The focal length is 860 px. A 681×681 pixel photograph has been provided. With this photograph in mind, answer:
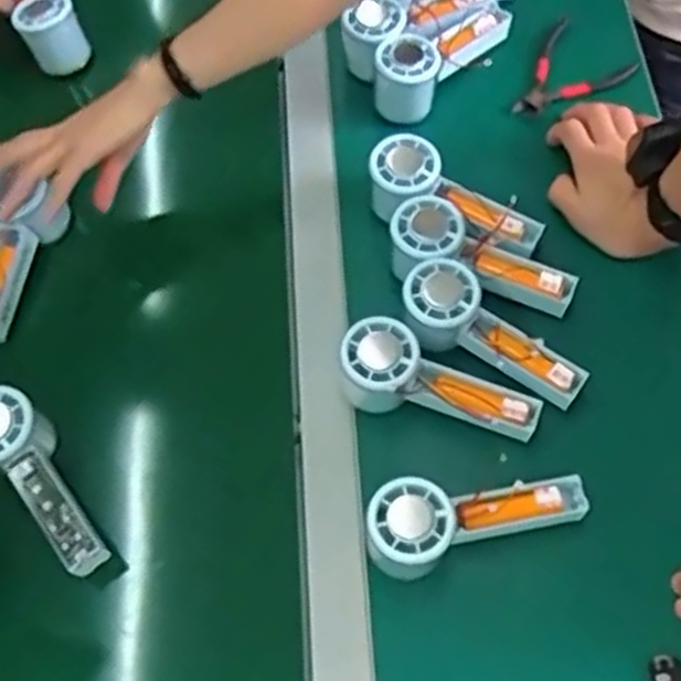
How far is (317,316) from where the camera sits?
71.3cm

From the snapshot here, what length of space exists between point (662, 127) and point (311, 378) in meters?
0.32

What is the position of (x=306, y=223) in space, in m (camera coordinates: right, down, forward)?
(-0.030, -0.102, 0.757)

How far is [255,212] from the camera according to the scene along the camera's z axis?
2.978 ft

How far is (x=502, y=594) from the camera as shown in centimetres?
59.9

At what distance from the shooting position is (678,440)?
0.63m

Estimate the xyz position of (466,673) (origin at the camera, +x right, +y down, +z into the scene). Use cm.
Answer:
(8.5, 22.5, 57.6)

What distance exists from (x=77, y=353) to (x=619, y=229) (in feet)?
1.57

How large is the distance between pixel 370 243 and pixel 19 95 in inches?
16.11

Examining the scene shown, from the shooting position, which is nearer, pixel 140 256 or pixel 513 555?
pixel 513 555

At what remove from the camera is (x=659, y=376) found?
65.3cm

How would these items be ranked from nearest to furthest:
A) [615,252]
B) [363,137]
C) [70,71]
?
[615,252] < [363,137] < [70,71]

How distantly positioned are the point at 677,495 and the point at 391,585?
21.7cm

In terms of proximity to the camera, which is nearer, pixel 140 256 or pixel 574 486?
pixel 574 486

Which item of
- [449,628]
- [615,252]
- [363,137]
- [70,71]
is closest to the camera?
[449,628]

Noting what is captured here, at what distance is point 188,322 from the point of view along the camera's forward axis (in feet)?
2.79

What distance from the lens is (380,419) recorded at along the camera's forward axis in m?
0.67

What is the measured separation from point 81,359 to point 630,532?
1.600 ft

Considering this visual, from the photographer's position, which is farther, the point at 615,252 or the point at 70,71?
the point at 70,71

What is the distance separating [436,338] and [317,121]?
10.54 inches

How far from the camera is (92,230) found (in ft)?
2.66

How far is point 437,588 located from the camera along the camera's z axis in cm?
60.2

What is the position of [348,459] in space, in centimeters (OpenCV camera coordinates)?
(0.6, 9.1, 65.6)
